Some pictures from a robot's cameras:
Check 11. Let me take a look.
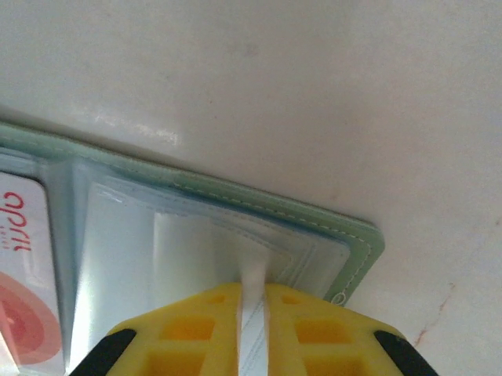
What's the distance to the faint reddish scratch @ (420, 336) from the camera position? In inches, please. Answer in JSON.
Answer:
{"value_in": 4}
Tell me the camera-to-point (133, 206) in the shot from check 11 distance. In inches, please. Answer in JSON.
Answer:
{"value_in": 3}
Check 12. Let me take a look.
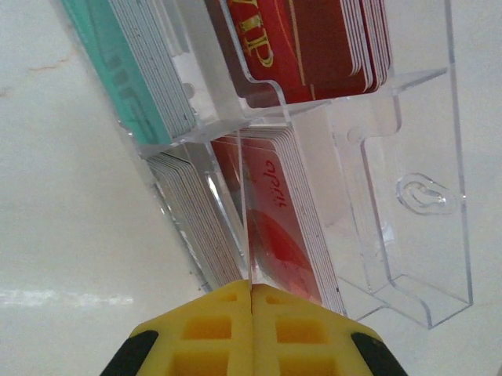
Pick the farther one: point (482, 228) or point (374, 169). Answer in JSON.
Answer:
{"value": "point (482, 228)"}
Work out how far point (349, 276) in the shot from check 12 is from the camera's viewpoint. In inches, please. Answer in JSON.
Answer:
{"value_in": 9}
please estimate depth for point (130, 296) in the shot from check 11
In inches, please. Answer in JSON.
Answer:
{"value_in": 4}
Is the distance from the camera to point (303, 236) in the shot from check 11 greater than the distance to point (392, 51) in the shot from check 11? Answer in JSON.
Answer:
{"value": true}
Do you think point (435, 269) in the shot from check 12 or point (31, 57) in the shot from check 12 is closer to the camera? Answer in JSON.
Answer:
{"value": "point (31, 57) in the shot from check 12"}
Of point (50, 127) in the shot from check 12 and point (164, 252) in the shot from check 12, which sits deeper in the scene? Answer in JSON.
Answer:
{"value": "point (164, 252) in the shot from check 12"}
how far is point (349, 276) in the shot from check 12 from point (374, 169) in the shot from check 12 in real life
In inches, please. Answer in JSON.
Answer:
{"value_in": 3}
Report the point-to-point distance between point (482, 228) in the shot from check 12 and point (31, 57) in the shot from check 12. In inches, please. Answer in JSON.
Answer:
{"value_in": 14}
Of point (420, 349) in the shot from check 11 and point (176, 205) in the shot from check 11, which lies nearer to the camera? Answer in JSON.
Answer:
{"value": "point (176, 205) in the shot from check 11"}
